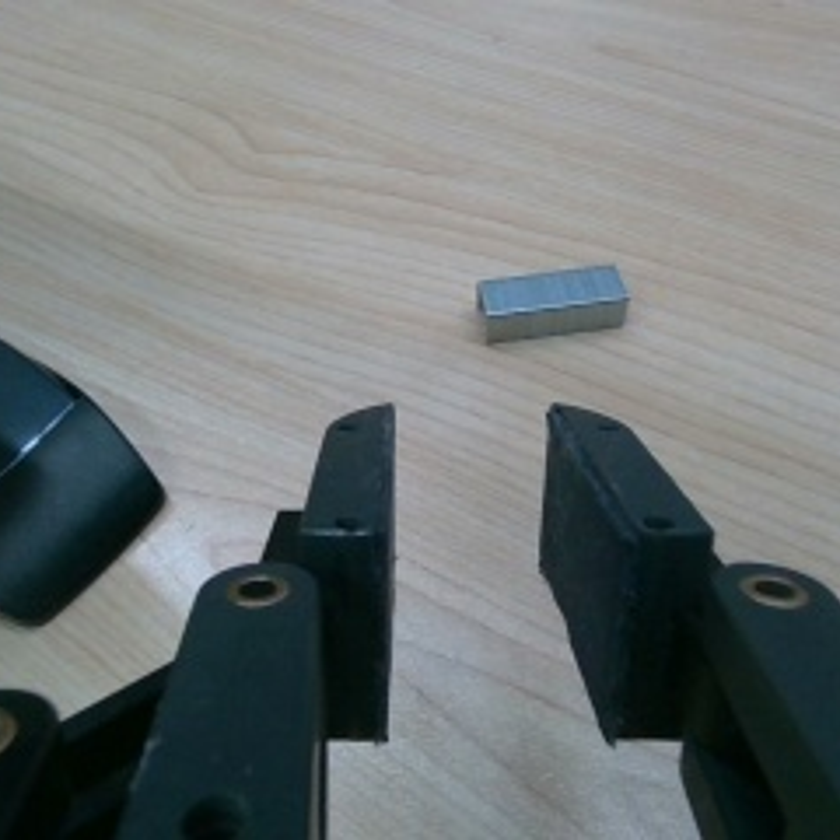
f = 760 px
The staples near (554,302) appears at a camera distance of 18.2 centimetres.
